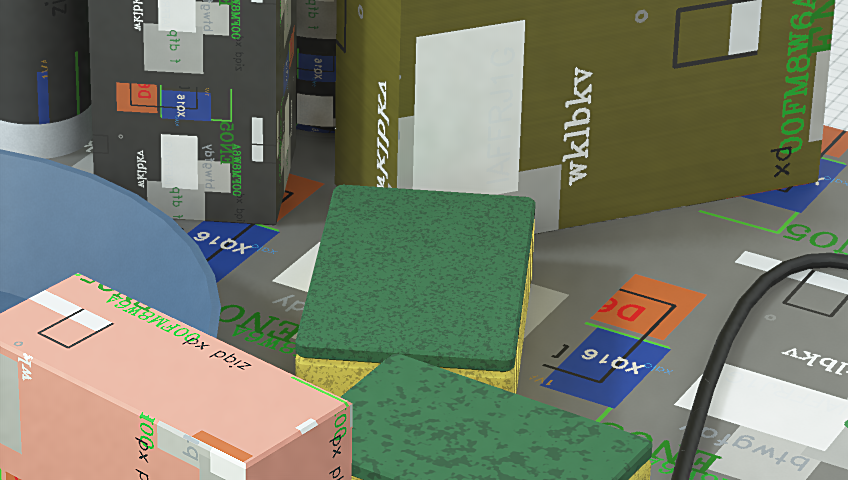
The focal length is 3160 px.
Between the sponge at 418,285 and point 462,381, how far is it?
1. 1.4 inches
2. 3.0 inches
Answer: 2.
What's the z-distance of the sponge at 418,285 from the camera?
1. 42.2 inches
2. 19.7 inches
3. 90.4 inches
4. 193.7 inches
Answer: 1.
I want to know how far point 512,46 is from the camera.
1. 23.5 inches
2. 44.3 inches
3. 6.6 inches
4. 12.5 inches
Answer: 2.
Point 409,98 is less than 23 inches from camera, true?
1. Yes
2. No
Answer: 2.
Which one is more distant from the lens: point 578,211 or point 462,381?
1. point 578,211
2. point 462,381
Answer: 1.
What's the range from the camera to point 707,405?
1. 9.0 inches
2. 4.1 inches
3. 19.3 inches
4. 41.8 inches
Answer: 4.
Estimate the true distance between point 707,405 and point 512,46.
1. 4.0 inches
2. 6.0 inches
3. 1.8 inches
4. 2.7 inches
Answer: 2.
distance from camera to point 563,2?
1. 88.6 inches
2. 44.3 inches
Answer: 2.
